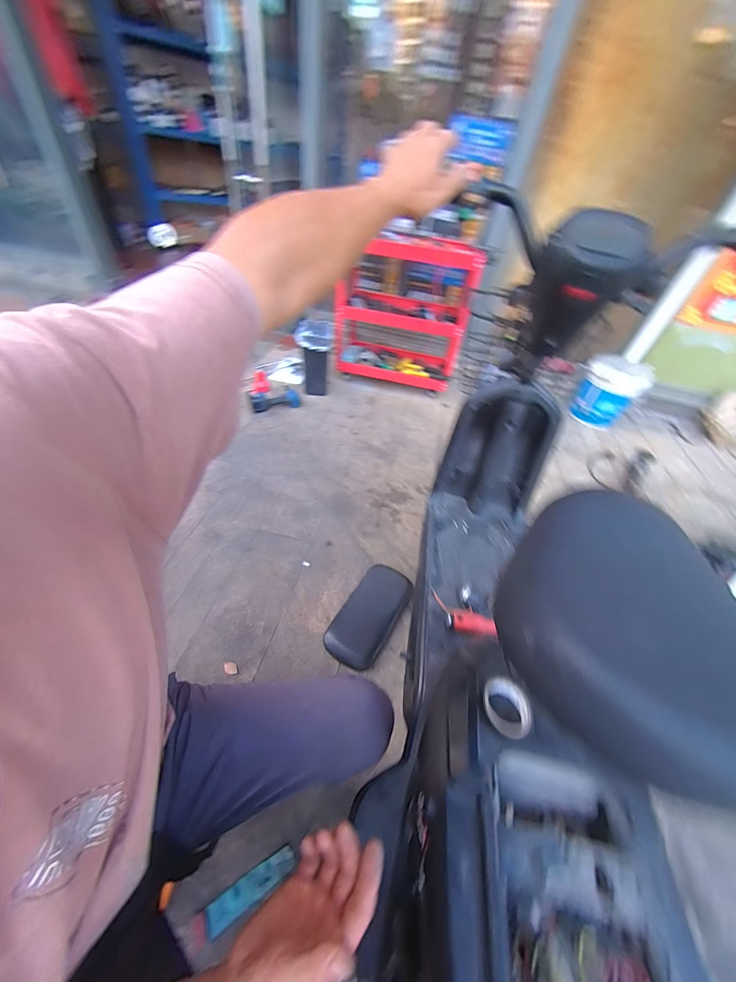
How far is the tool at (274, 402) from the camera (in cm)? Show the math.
Edge pixels: (249, 403), (301, 399)
Physical size parallel to the image plane: about 26.3 cm
Size in pixels = sqrt((301 - 249)^2 + (403 - 399)^2) = 52 px
Focal length: about 330 px
Depth = focal length * physical size / size in pixels = 330 * 26.3 / 52 = 166.9 cm
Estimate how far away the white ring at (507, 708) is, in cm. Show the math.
Edge pixels: (489, 678), (525, 737)
Physical size parallel to the image plane: about 8.0 cm
Size in pixels = sqrt((525 - 489)^2 + (737 - 678)^2) = 69 px
Depth = focal length * physical size / size in pixels = 330 * 8.0 / 69 = 38.3 cm
